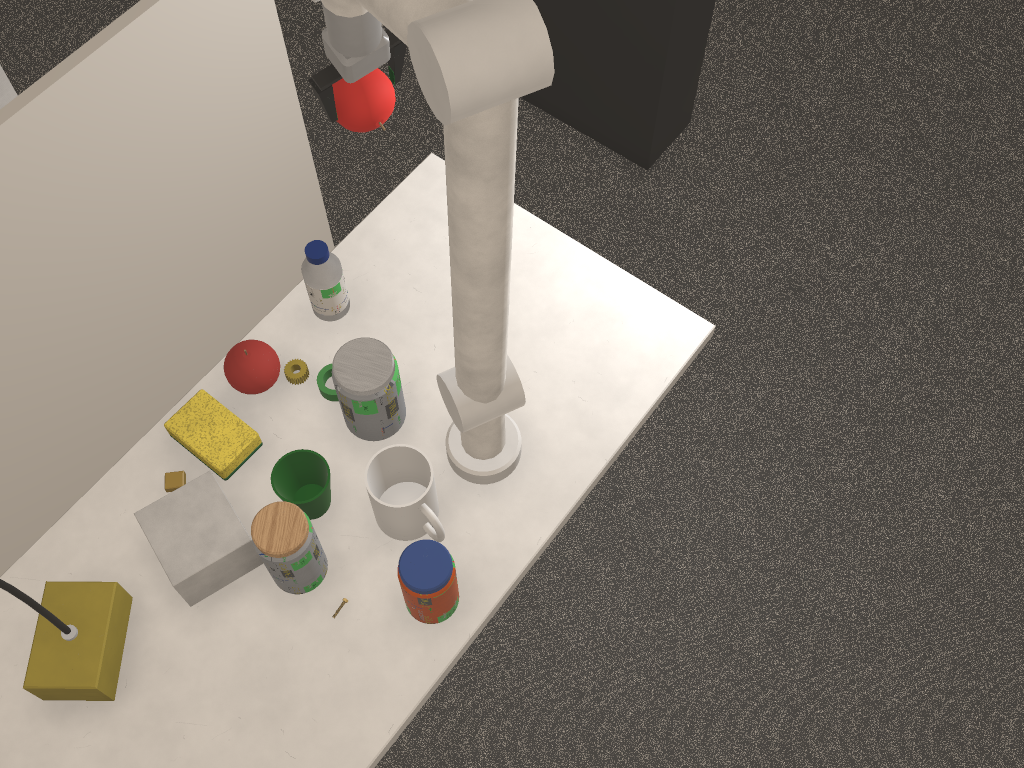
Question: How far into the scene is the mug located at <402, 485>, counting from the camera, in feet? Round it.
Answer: About 5 ft

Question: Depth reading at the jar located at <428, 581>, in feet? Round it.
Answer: About 4 ft

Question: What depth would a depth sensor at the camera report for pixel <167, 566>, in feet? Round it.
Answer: About 4 ft

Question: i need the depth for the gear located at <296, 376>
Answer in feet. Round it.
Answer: About 5 ft

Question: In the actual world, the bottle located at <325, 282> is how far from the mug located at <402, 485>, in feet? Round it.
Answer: About 1 ft

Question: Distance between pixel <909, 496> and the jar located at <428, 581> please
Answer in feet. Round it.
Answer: About 5 ft

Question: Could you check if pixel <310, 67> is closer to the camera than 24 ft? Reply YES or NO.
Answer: YES

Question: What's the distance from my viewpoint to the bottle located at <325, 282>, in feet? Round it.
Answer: About 5 ft

